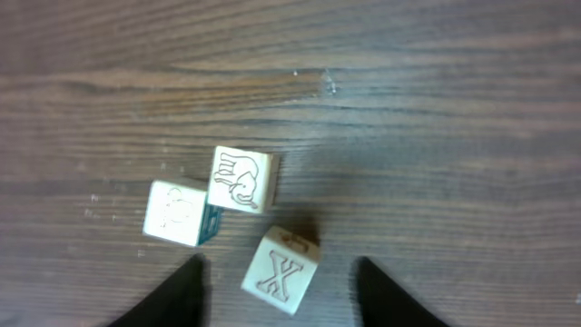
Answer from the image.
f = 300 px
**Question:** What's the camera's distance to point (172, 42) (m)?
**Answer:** 0.186 m

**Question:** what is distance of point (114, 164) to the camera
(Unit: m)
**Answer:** 0.192 m

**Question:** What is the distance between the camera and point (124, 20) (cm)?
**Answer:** 19.1 cm

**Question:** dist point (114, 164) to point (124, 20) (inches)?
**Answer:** 3.7 in

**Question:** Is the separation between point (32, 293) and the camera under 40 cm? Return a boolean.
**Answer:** true

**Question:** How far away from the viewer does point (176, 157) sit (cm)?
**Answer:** 18.5 cm

